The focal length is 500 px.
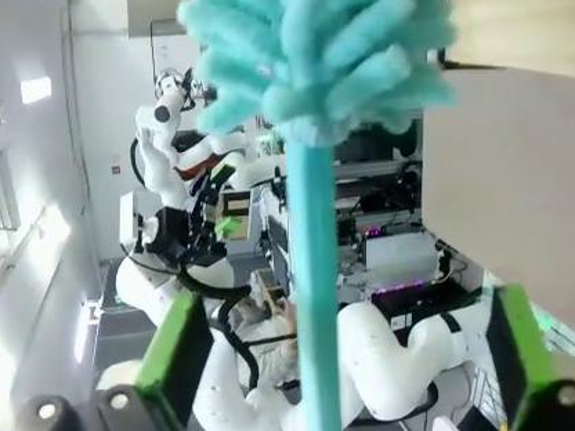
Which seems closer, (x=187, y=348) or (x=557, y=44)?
(x=187, y=348)

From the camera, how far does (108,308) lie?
5.393 meters

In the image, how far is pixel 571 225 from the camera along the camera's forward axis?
64.2 centimetres

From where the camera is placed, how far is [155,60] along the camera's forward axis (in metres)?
5.627

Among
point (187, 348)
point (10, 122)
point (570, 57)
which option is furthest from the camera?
point (10, 122)

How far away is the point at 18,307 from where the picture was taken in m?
3.007

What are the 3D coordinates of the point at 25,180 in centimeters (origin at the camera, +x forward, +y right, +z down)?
(367.1, -212.1, -25.0)

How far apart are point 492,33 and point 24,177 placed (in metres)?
4.060

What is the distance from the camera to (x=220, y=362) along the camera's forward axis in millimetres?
944

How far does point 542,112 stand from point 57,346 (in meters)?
4.141

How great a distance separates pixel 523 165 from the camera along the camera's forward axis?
0.732 metres

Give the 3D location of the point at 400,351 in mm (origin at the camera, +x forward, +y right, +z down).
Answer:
(885, 203, 253)

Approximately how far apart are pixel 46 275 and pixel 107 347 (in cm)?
131.4

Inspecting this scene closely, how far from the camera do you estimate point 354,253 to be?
2635 mm

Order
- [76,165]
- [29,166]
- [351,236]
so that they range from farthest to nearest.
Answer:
[76,165]
[29,166]
[351,236]

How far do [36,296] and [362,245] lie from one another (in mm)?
2476

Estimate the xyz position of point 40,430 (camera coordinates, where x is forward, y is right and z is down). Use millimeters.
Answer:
(87, -50, 44)

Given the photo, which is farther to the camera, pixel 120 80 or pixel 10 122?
pixel 120 80

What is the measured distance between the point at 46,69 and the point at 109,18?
127.5 cm

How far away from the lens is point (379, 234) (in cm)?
258.5

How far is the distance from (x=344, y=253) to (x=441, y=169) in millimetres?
1675

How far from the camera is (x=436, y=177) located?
1.007 metres

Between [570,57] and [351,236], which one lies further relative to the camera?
[351,236]
